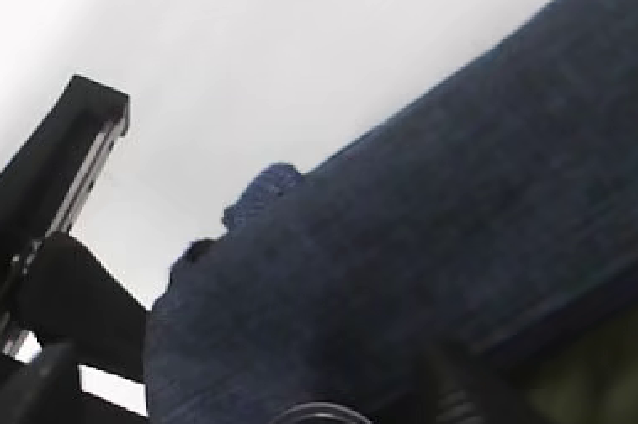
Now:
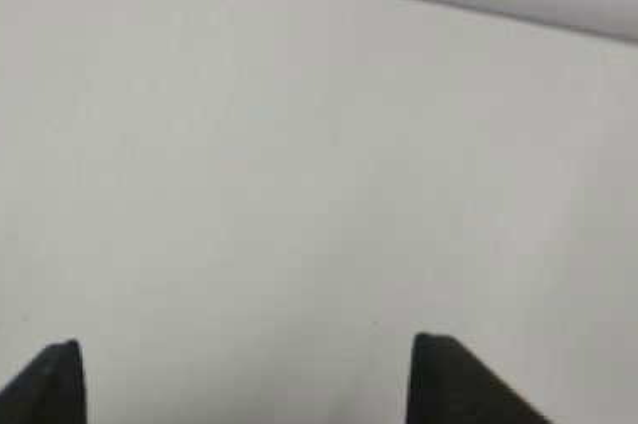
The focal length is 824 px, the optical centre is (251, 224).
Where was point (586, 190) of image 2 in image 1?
out of view
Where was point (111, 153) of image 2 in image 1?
out of view
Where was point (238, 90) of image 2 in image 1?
out of view
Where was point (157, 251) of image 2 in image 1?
out of view
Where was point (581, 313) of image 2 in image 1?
out of view
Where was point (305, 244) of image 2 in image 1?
out of view
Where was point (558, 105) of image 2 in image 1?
out of view
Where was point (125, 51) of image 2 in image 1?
out of view
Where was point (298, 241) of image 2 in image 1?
out of view
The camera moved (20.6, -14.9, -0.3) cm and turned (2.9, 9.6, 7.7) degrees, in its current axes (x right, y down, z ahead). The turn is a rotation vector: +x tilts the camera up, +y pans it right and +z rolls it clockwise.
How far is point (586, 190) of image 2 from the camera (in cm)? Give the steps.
In image 1: out of view, so can't triangulate
Depth by eye ≈ 29.9 cm
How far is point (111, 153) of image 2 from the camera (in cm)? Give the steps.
In image 1: out of view, so can't triangulate
Depth by eye ≈ 41.0 cm
